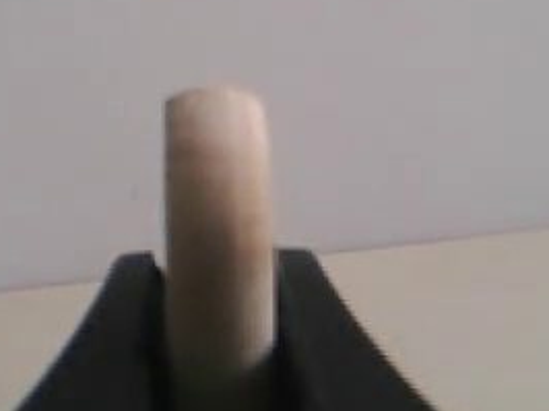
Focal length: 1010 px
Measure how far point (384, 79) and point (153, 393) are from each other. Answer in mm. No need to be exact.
approx 425 mm

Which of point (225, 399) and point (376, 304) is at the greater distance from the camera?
Point (376, 304) is farther.

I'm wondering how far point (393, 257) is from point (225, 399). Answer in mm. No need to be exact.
It comes to 453 mm.

